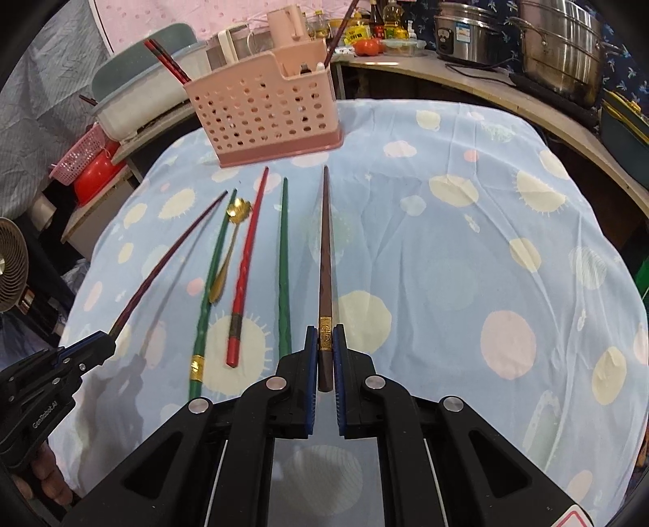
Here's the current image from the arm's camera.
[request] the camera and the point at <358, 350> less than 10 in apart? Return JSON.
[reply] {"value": true}
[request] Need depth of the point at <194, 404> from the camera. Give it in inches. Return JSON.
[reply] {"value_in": 2.4}
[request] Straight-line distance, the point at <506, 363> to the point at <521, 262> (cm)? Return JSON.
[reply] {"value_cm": 8.6}
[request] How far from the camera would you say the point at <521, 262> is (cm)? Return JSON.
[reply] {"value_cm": 15.8}
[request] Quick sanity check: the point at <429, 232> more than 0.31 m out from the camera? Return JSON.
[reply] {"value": false}
